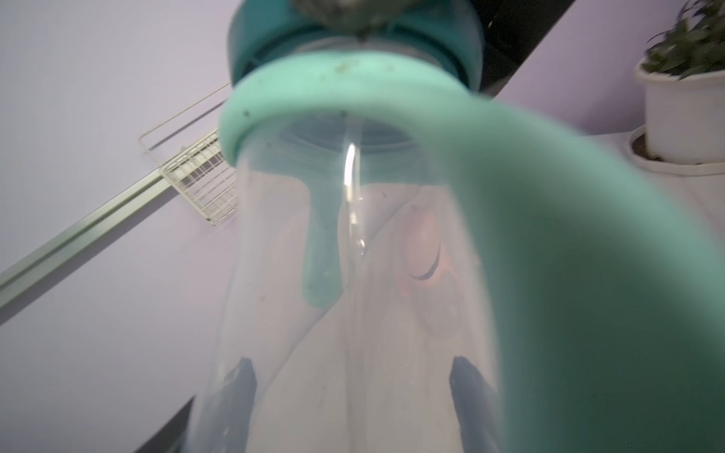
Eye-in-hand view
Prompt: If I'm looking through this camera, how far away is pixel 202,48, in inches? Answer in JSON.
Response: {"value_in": 16.4}

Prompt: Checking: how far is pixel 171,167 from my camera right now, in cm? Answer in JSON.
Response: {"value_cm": 40.4}

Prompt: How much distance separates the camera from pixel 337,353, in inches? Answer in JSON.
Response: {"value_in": 7.5}

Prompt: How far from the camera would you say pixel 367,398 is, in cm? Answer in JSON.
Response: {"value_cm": 7.1}

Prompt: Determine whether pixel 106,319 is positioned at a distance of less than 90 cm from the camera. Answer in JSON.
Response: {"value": true}

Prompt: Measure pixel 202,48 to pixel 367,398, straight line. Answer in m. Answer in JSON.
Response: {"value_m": 0.531}

